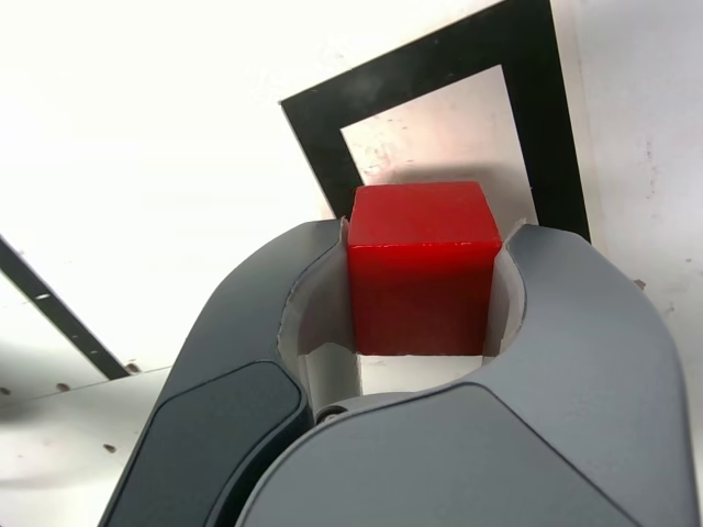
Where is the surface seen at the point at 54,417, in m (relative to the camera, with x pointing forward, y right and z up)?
(0.309, -0.214, -0.112)

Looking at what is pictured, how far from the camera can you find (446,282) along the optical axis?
0.365ft

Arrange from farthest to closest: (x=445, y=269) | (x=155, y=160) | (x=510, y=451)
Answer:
(x=155, y=160) → (x=445, y=269) → (x=510, y=451)

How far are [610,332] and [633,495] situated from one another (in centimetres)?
2.8

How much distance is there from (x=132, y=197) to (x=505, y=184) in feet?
0.540

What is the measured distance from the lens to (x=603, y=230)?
0.574 feet

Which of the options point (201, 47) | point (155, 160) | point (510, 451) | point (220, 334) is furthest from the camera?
point (155, 160)

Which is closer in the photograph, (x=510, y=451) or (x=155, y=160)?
(x=510, y=451)

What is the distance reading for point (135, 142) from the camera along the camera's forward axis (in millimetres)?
181

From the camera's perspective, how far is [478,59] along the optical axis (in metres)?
0.147

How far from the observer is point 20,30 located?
6.40 inches

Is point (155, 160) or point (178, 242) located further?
point (178, 242)

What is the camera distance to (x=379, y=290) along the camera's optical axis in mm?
114

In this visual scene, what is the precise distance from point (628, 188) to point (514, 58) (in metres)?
0.069

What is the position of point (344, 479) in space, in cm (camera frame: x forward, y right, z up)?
(5.3, 0.0, -2.7)

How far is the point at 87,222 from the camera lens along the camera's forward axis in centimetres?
20.8

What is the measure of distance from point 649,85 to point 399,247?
0.370ft

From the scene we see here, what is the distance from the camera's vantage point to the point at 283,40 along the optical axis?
0.152 m

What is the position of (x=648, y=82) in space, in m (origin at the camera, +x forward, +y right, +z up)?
(0.144, 0.102, 0.062)

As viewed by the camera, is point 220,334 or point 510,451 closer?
point 510,451

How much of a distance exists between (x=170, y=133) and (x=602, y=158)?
171 mm

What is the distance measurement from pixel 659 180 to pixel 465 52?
0.089 metres

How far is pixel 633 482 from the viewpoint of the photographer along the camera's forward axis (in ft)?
0.162
